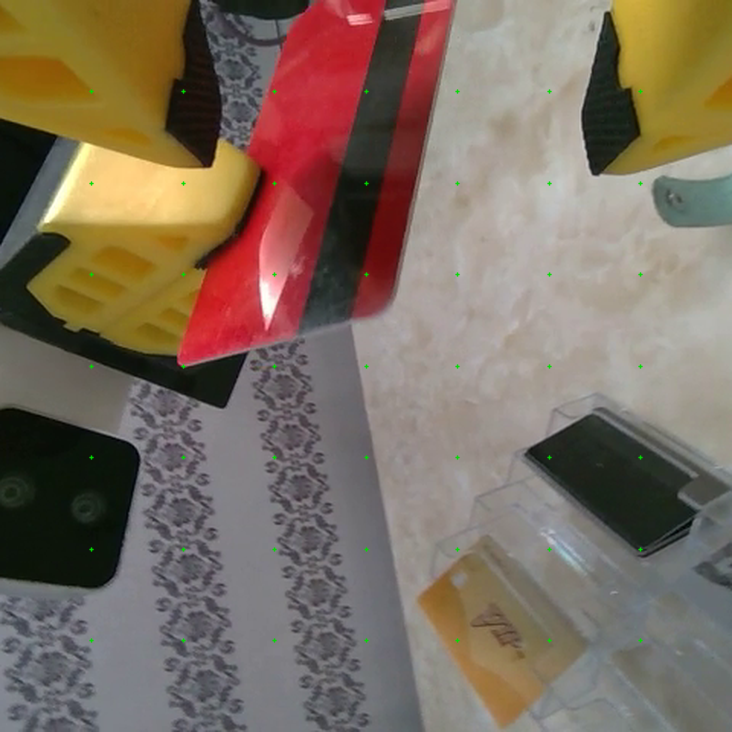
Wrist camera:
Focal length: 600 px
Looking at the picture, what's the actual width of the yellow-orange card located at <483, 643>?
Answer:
0.055 m.
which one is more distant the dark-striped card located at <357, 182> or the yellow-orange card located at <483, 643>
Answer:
The yellow-orange card.
